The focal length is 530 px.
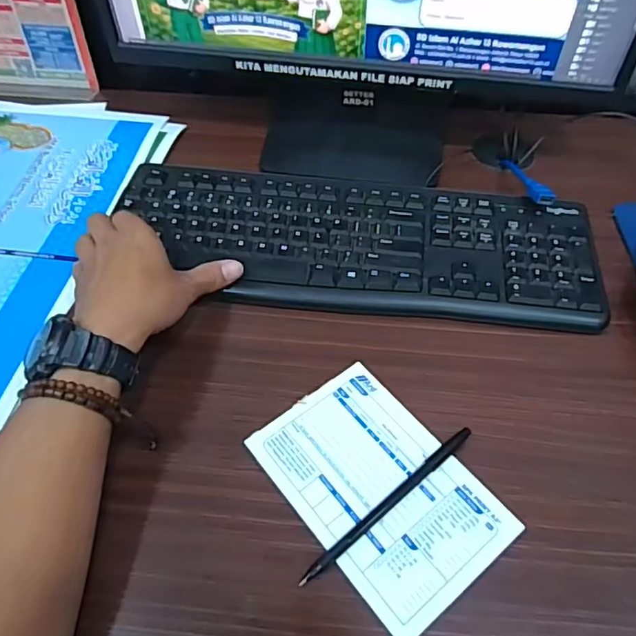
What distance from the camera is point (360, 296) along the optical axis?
0.445 metres

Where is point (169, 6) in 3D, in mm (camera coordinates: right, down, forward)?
(-140, -293, 511)

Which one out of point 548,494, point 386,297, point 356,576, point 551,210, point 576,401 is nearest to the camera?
point 356,576

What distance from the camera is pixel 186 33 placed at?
527 mm

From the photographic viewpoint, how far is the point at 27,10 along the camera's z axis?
2.023ft

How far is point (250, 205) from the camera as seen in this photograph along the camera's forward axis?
0.502 meters

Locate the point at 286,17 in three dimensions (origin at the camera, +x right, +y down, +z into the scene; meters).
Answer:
(-0.028, -0.278, 0.499)

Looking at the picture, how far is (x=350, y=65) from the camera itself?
519mm

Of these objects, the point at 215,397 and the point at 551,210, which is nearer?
the point at 215,397

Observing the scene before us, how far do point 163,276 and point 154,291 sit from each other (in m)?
0.018

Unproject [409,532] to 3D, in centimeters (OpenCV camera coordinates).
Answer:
(5.9, 13.8, 33.6)

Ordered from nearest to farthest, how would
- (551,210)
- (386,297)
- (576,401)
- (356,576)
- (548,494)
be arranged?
(356,576)
(548,494)
(576,401)
(386,297)
(551,210)

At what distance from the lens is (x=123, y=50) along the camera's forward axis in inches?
21.83

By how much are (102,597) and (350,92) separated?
522 millimetres

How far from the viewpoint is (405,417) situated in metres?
0.384

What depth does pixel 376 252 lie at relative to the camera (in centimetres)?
46.5

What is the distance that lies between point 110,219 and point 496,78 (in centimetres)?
37.4

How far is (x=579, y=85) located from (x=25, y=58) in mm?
629

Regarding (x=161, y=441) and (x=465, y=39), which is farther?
(x=465, y=39)

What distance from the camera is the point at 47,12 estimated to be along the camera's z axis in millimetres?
615

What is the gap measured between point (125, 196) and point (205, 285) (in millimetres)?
159

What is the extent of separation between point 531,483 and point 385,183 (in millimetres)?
302
